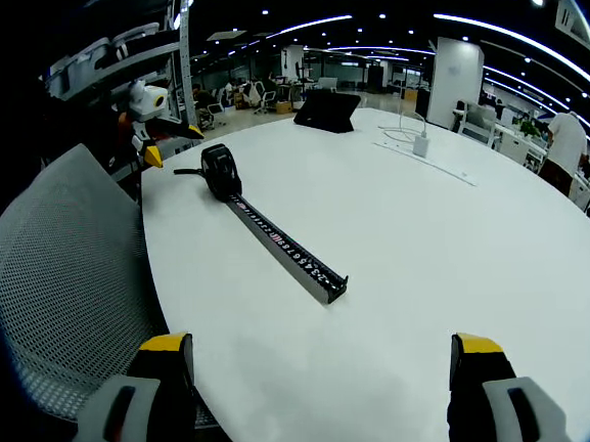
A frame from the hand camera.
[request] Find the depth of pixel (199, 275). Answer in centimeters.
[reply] 23.2 centimeters.
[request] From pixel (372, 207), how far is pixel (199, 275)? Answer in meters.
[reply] 0.254 meters.
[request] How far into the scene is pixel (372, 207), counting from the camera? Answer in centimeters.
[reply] 30.9 centimeters.
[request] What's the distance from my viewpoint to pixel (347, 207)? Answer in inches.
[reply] 12.3 inches.
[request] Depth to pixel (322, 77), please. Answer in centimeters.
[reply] 531.3 centimeters.
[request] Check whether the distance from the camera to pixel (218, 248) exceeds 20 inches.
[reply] No.
